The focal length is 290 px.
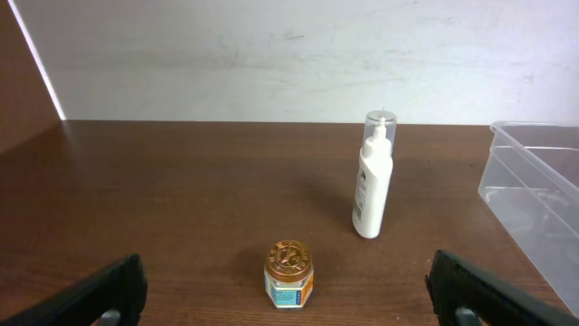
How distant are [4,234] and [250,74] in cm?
44.6

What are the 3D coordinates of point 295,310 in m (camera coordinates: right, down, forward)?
(0.003, 0.133, 0.267)

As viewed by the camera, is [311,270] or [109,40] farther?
[109,40]

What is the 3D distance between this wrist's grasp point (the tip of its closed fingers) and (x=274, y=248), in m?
0.180

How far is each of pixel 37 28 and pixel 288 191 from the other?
611mm

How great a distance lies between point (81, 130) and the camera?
2.019ft

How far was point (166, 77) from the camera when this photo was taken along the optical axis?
0.609m

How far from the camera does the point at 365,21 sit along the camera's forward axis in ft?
1.740

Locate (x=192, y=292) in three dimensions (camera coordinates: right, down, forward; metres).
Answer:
(-0.097, 0.125, 0.285)

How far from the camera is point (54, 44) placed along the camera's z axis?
0.595m

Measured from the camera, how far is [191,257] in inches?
12.65

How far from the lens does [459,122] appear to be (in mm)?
618

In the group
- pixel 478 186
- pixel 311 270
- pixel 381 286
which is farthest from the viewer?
pixel 478 186

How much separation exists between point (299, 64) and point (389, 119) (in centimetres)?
33.3

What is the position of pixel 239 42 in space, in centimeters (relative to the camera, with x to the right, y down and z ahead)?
(-10.2, -23.4, 56.4)

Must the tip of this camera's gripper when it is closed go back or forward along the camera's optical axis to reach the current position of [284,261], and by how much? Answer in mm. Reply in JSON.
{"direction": "forward", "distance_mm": 161}

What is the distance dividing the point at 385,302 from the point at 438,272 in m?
0.212

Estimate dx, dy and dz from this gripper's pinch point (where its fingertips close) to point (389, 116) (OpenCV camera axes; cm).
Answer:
(9.9, -8.2, 20.1)

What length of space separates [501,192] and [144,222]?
0.447 m

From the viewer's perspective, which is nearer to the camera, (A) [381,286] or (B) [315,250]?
(A) [381,286]

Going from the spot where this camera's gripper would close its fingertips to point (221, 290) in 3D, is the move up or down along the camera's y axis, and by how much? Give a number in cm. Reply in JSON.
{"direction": "down", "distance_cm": 9.0}

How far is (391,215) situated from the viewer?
0.379m

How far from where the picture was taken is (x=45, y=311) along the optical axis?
0.197 feet

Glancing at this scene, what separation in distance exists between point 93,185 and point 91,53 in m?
0.319

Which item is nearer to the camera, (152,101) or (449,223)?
(449,223)

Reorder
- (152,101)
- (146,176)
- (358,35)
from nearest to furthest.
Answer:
(146,176)
(358,35)
(152,101)

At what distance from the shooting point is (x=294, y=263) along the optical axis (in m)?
0.254
